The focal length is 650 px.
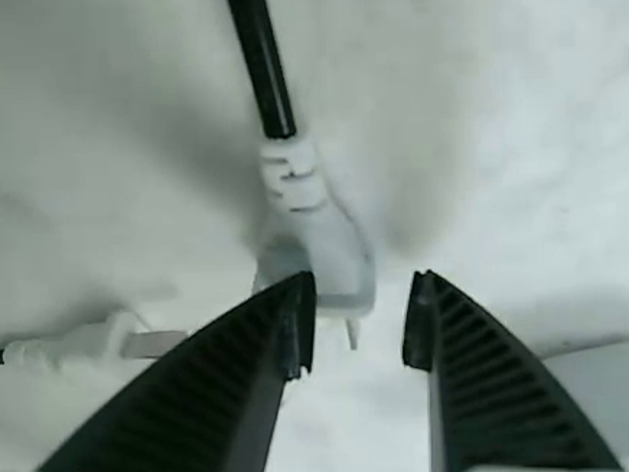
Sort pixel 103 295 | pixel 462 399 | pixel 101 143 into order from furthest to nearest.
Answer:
pixel 103 295 → pixel 101 143 → pixel 462 399

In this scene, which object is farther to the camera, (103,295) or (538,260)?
(103,295)

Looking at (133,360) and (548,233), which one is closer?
(548,233)

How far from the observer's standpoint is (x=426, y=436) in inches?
7.06

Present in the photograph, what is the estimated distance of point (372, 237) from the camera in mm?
126

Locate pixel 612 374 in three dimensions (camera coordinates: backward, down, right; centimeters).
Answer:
(-13.1, 2.8, 5.9)

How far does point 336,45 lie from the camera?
3.80 inches

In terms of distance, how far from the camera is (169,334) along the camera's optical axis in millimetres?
157

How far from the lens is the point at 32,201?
131mm

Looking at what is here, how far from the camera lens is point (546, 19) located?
8.9 cm

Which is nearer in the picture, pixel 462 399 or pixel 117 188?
pixel 462 399

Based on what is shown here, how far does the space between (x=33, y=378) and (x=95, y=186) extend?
8.4cm

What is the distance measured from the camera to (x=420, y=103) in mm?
102

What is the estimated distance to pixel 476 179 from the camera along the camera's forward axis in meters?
0.11

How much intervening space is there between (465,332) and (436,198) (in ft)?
0.08

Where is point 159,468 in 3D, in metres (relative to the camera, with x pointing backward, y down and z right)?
(-0.085, 0.029, -0.020)

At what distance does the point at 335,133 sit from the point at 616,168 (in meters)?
0.05

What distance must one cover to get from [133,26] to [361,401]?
111 millimetres

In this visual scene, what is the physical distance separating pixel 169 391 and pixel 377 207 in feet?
0.16

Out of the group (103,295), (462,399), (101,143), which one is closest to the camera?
(462,399)

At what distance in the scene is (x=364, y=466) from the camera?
0.20 meters

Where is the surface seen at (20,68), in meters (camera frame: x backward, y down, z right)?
(-0.108, -0.027, -0.048)
